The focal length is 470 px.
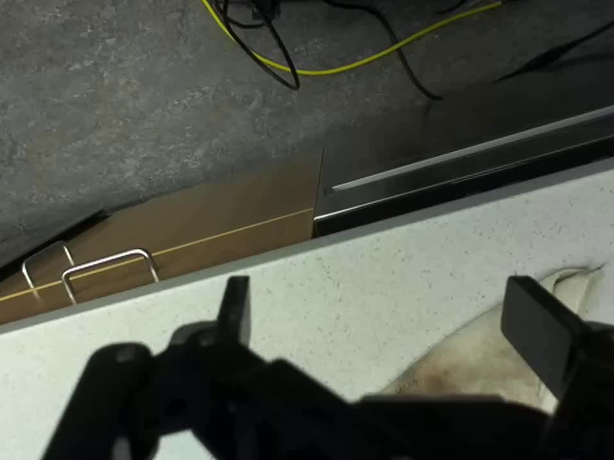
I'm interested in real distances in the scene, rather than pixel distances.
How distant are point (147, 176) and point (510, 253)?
46.74 inches

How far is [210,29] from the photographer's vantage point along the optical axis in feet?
3.946

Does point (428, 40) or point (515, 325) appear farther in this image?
point (428, 40)

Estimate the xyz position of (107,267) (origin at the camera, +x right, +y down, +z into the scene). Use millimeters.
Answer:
(-246, 46, 567)

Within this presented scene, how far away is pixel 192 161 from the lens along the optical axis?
1.321 m

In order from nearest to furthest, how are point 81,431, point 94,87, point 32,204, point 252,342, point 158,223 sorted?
point 81,431, point 252,342, point 158,223, point 94,87, point 32,204

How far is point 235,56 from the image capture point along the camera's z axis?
122.0 centimetres

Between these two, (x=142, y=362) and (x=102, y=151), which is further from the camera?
(x=102, y=151)

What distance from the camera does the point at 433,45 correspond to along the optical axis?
1153mm

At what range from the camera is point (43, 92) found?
1.296 m

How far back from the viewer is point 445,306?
0.363 metres

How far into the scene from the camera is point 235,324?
125mm

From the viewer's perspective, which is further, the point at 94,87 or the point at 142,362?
the point at 94,87

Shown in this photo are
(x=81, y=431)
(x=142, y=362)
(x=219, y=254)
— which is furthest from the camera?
(x=219, y=254)

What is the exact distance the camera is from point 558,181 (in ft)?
1.102

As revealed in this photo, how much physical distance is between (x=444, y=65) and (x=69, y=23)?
0.983 m

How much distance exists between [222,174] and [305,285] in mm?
1009

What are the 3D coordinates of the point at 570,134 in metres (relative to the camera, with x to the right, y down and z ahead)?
(0.230, -0.084, 0.422)

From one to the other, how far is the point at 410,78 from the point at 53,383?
1051 millimetres

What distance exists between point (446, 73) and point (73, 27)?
38.61 inches

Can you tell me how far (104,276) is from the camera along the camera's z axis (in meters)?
0.550

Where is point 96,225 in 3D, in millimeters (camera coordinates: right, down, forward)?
(-487, -10, 1064)

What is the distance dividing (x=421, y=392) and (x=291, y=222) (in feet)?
0.754
